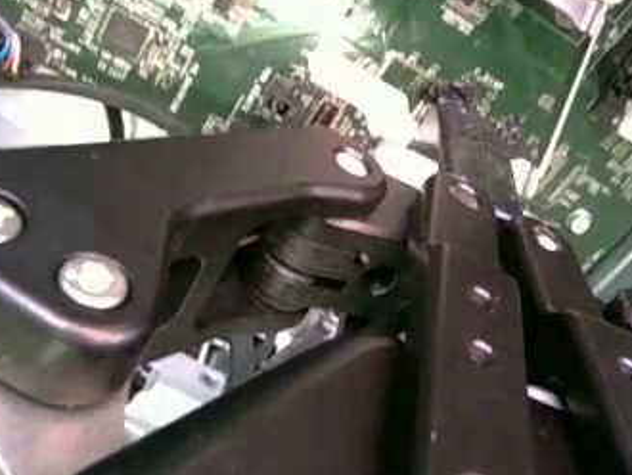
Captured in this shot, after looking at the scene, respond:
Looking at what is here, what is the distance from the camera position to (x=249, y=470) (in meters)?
0.065

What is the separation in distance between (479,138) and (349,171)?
49 millimetres

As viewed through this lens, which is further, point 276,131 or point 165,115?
point 165,115

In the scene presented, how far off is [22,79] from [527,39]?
0.460 ft

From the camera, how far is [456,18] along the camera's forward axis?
0.666 ft

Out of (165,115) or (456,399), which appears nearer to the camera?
(456,399)

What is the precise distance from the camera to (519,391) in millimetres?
79

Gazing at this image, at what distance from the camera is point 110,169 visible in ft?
0.290

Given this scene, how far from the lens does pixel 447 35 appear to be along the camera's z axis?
0.206 metres

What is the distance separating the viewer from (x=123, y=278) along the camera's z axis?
0.075 meters

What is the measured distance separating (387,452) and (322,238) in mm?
45

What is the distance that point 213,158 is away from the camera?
10.0cm

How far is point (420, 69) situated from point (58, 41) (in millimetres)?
103

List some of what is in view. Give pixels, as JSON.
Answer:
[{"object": "thin wire locking lever", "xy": [558, 119]}]

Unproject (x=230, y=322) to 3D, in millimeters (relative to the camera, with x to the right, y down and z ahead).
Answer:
(-11, 12, 107)

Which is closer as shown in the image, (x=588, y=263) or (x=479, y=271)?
(x=479, y=271)

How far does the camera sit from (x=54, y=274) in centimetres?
7.1

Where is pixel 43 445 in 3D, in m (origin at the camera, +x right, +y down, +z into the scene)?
(-0.024, 0.018, 0.071)
